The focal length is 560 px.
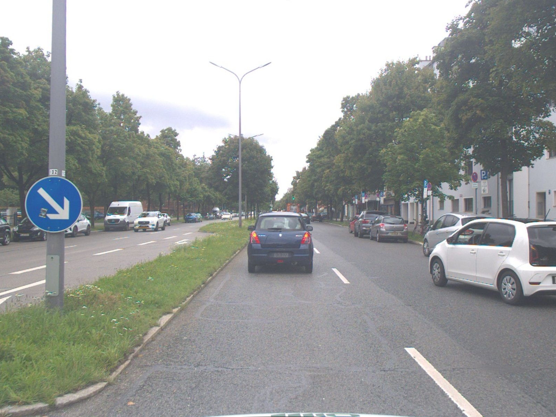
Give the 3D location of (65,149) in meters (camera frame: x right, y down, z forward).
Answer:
(-13.55, -3.57, 35.97)

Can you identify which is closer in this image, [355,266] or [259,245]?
[259,245]

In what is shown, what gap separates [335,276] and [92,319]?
820 centimetres

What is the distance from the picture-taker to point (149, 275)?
34.6 feet

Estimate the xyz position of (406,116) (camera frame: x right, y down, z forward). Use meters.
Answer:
(8.72, -5.93, 37.92)

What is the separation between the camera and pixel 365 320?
8.06 m

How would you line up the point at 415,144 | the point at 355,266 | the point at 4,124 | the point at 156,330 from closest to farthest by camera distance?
the point at 156,330, the point at 355,266, the point at 4,124, the point at 415,144

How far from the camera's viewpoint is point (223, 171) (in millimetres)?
56834

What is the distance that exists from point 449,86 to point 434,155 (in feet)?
33.6

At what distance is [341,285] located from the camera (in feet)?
39.8

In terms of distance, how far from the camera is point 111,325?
20.0 feet

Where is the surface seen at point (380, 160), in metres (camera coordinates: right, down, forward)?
(7.21, -3.21, 39.30)

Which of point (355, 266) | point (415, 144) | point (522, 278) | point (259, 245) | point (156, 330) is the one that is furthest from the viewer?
point (415, 144)

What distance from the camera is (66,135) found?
36294 mm

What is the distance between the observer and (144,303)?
810 cm

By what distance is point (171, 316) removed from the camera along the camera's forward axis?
7904mm

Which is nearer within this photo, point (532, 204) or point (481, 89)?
point (481, 89)

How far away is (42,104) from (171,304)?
108 feet

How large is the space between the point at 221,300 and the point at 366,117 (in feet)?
103

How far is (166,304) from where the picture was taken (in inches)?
326

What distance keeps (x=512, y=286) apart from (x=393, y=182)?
24.2m

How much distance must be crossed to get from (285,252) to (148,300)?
5.65 m

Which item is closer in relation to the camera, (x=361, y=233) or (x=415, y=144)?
(x=415, y=144)
